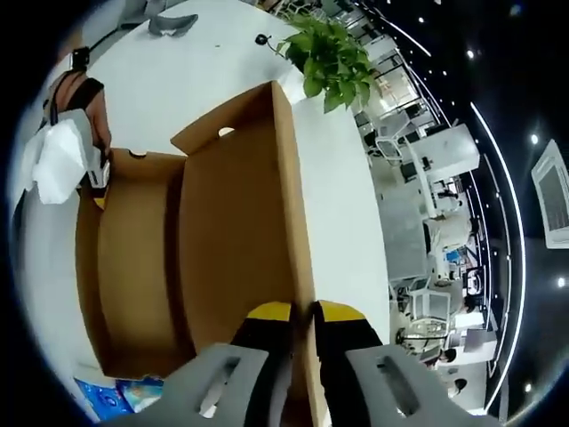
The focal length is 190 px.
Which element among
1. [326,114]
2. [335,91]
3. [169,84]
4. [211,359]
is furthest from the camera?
[326,114]

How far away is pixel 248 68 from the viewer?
0.461 metres

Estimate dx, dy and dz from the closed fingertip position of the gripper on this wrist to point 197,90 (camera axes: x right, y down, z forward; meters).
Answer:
(-0.254, -0.371, 0.209)

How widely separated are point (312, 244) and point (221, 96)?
0.445m

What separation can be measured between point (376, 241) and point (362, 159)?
35.6 cm

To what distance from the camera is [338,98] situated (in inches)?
17.83

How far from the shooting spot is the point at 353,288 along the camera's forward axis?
1.700ft

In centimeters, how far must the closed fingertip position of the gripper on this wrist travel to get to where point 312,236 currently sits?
33.4

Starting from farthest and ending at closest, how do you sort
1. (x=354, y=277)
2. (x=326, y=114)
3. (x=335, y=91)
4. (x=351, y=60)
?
(x=326, y=114) → (x=354, y=277) → (x=335, y=91) → (x=351, y=60)

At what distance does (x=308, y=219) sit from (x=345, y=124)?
547 millimetres

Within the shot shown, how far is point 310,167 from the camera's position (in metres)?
0.517

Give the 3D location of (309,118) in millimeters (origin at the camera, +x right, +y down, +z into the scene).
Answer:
(48, -345, 586)

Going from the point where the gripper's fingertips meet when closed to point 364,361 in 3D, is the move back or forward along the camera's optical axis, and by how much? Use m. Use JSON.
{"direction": "back", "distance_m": 0.077}

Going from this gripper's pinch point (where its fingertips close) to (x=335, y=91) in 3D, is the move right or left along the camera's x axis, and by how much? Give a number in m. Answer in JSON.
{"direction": "right", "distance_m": 0.100}

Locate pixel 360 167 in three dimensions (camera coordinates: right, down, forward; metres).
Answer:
(0.266, -0.209, 0.725)

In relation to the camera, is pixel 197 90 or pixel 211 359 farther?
pixel 197 90

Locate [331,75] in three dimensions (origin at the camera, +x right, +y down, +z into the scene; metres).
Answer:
(0.094, -0.386, 0.393)

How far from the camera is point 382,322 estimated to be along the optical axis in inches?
23.55

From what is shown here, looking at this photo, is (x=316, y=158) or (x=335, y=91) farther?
(x=316, y=158)

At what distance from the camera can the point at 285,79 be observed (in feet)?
1.570

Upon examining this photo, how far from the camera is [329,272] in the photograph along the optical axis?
469 mm

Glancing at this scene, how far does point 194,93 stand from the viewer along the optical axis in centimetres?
33.0

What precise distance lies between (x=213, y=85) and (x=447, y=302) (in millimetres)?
2335

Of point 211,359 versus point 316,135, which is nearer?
point 211,359

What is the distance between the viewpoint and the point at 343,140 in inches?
27.32

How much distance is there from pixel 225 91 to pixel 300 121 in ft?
0.838

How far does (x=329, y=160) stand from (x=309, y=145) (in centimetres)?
8.7
